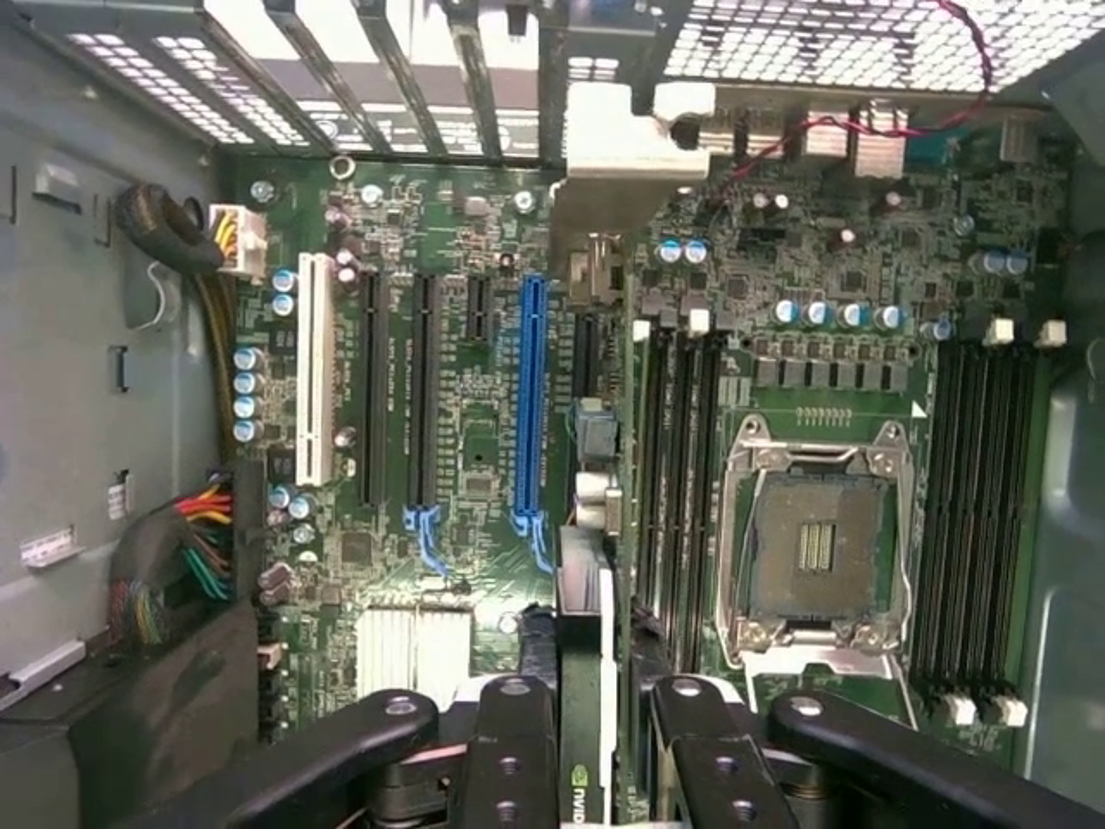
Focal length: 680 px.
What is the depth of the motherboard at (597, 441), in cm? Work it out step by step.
Real span ~ 31.6 cm
Opposite edges: (237, 429), (1040, 456)
Span in the image = sqrt((1040 - 237)**2 + (456 - 429)**2) = 803 px
Depth = focal length * real span / span in the image = 680 * 31.6 / 803 = 26.8 cm
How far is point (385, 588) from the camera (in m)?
0.270
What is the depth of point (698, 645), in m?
0.271
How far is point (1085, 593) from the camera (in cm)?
25.0
